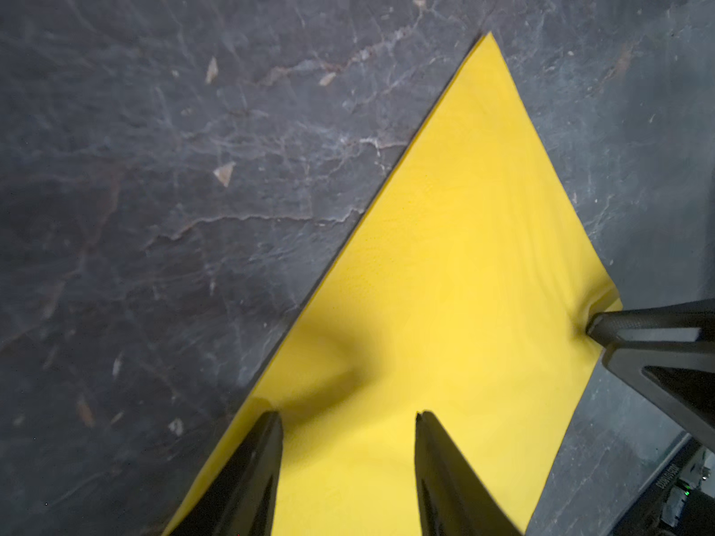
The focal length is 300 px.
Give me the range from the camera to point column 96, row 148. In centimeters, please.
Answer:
6.6 cm from the camera.
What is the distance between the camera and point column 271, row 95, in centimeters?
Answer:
Maybe 8.3 cm.
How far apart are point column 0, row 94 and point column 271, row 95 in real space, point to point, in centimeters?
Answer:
It's about 5.7 cm.
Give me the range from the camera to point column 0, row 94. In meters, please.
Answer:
0.057 m.
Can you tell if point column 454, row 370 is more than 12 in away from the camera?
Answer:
No.
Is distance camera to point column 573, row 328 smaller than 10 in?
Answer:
Yes.
